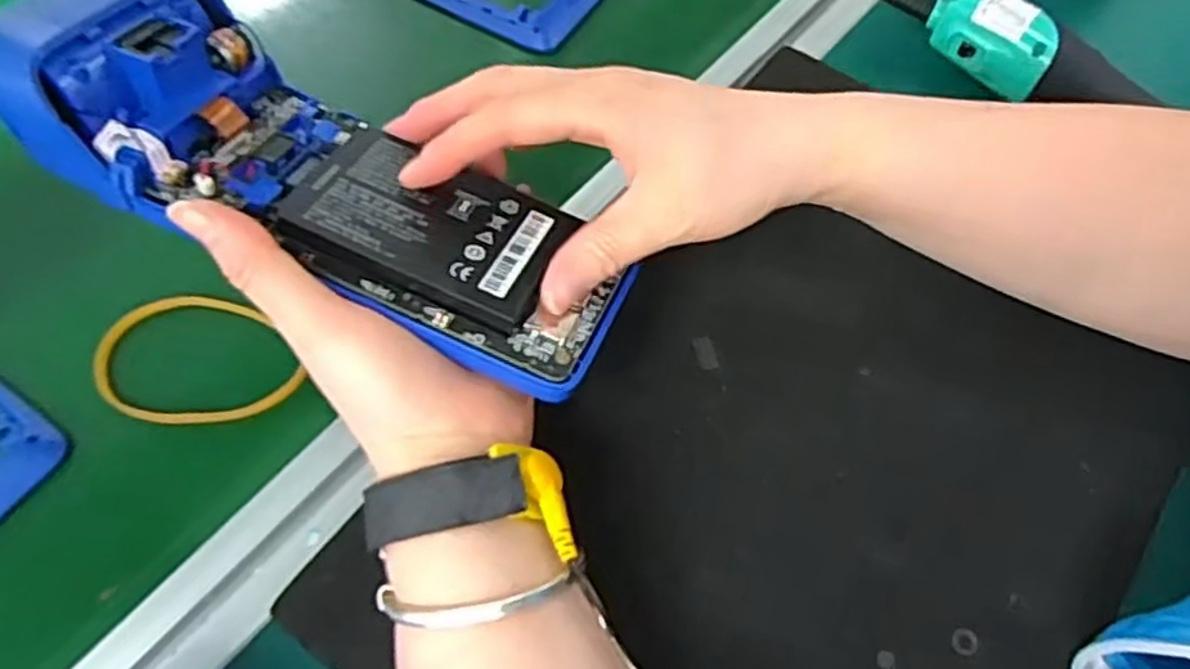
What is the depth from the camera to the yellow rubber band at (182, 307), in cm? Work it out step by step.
Edges: (92, 382), (304, 370)
Physical size across the view ~ 9.1 cm
Apparent size = sqrt((304 - 92)**2 + (382 - 370)**2) = 212 px
Focal length ~ 820 px
Distance from the camera = focal length * physical size / apparent size = 820 * 9.1 / 212 = 35.2 cm
